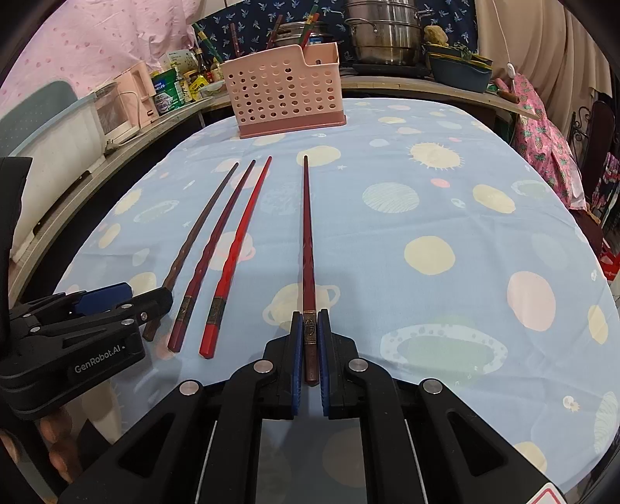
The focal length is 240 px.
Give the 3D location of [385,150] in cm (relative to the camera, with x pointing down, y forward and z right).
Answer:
(-13.0, 25.3, 8.7)

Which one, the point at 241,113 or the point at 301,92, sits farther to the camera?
the point at 241,113

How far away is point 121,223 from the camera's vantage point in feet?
0.850

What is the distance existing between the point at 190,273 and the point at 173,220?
0.318 ft

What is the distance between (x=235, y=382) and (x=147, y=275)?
169 mm

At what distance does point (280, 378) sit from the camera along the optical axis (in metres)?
0.072

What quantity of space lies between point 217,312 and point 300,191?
0.439 ft

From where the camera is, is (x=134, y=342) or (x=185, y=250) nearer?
(x=134, y=342)

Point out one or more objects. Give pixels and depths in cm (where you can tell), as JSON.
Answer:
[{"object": "blue basin", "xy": [458, 71]}, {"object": "pink perforated utensil basket", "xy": [286, 101], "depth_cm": 31.4}, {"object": "dark maroon chopstick", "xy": [307, 232], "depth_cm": 17.6}]

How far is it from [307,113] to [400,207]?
25.1cm

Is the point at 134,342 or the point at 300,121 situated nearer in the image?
the point at 134,342

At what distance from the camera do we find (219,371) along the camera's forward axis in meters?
0.117

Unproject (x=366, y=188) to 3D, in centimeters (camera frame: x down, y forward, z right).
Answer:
(-6.5, 20.7, 5.0)

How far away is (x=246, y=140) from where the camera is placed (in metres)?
0.350

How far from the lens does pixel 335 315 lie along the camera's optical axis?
0.131m

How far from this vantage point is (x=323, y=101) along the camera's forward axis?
12.32 inches

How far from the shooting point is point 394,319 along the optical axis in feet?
0.402

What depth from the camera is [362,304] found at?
0.133m
